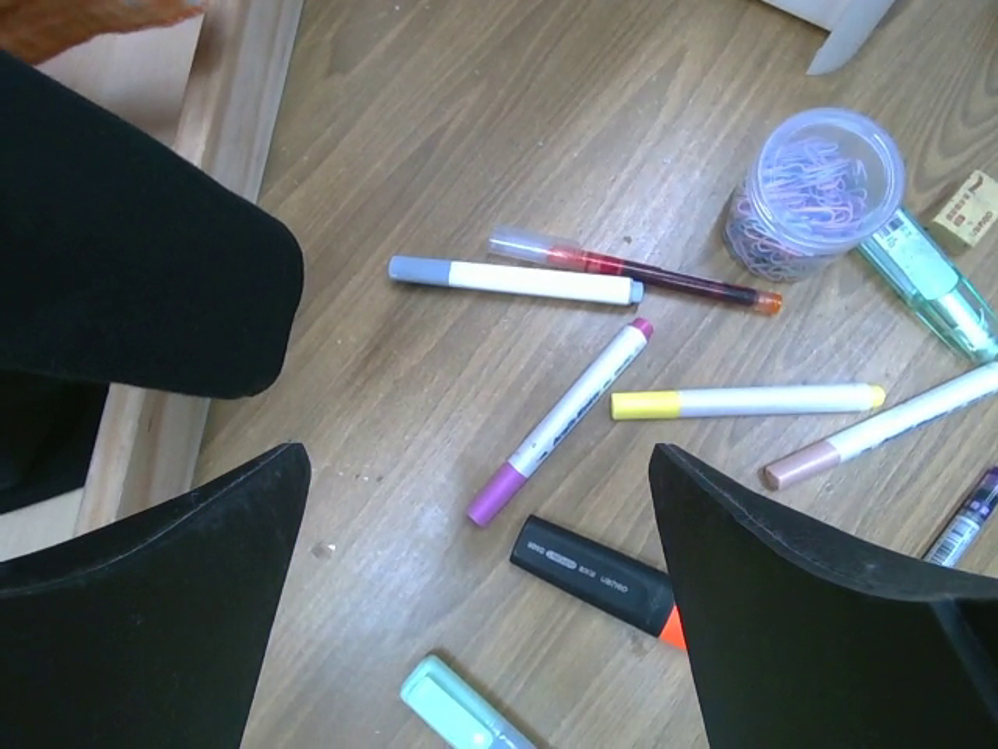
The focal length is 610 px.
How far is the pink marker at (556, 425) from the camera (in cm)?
28.1
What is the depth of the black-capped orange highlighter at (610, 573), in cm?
26.3
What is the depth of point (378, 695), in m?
0.281
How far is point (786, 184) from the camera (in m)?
0.253
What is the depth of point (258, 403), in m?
0.304
